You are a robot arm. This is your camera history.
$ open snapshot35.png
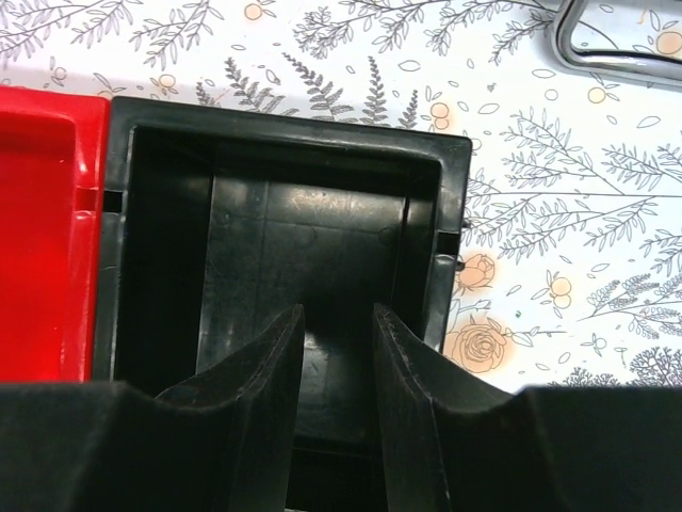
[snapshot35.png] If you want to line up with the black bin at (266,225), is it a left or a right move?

The black bin at (266,225) is positioned to the gripper's left.

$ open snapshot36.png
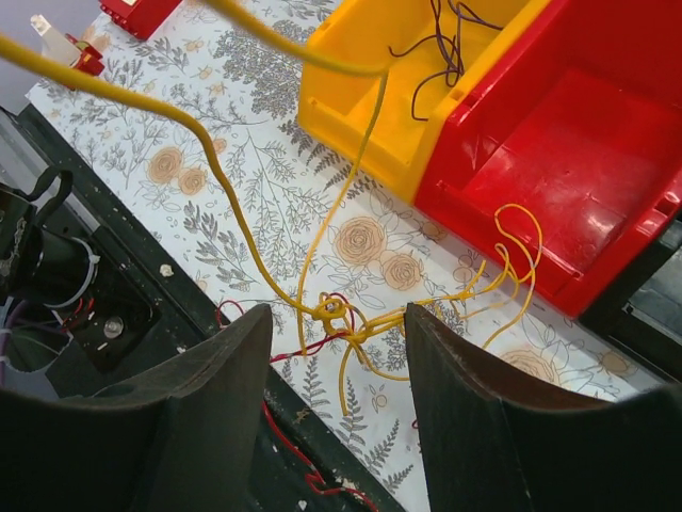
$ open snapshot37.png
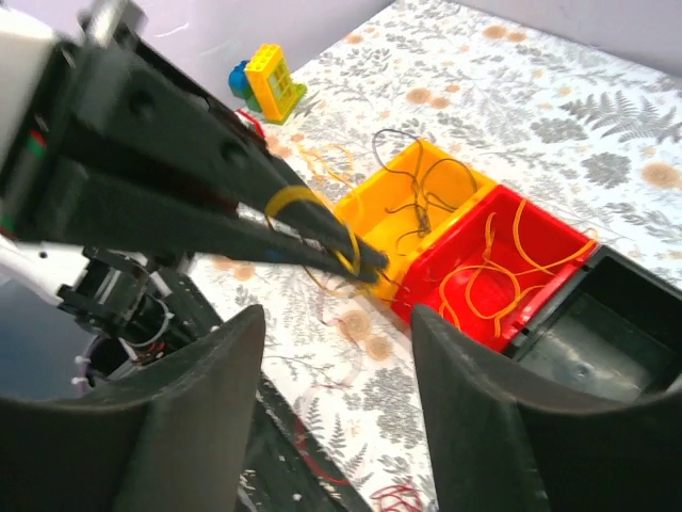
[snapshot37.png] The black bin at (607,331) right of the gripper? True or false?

true

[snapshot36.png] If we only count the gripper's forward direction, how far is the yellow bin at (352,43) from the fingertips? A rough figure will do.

The approach depth from the fingertips to the yellow bin at (352,43) is about 24 centimeters.

